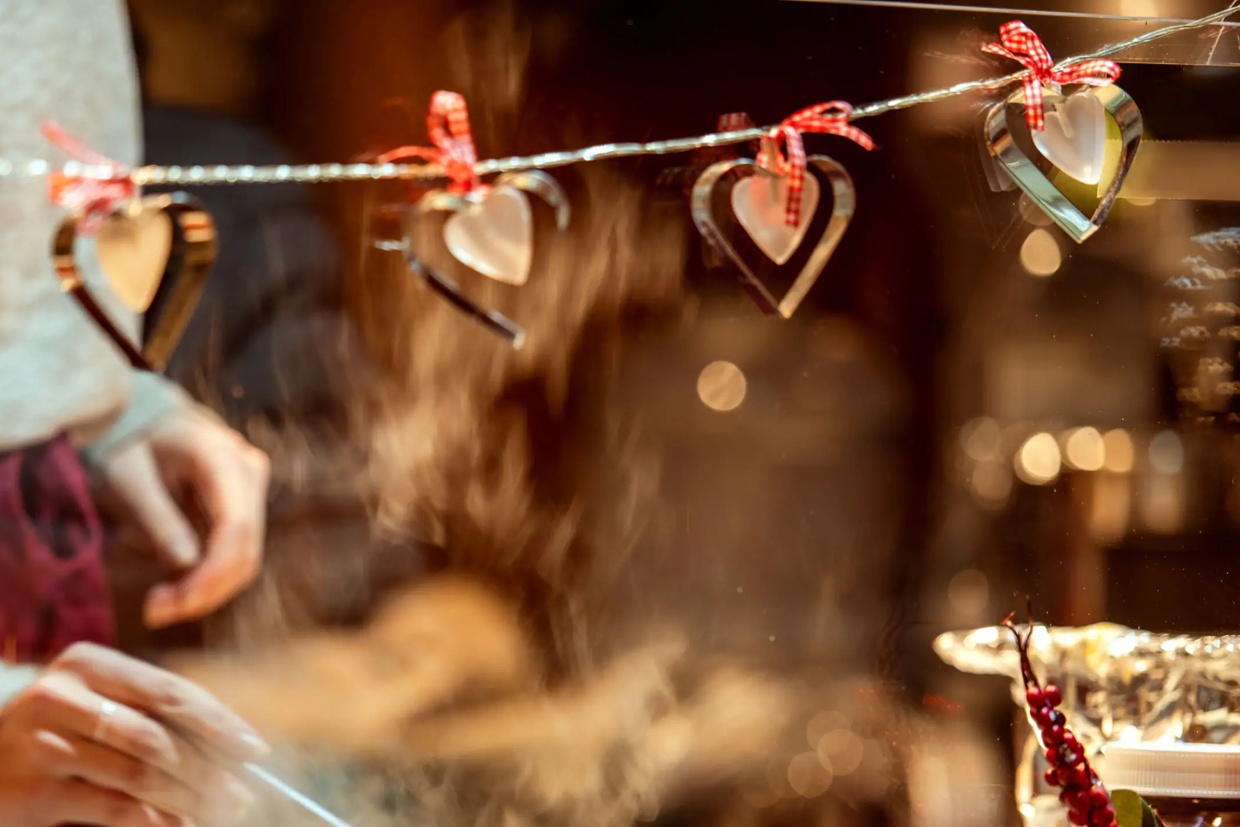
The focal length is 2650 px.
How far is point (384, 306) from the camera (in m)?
1.239
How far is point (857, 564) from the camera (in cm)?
131.5
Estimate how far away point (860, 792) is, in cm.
131.3
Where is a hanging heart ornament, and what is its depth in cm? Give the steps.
Pixel: (475, 214)
Endpoints: (436, 91), (516, 347)
Apparent span = sqrt((516 - 436)^2 + (347 - 91)^2) = 268 px
Actual span ≈ 12.2 cm
Distance = focal length * actual span / apparent span = 2650 * 12.2 / 268 = 120.6 cm
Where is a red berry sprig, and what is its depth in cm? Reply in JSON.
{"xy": [1077, 785], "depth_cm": 100.1}
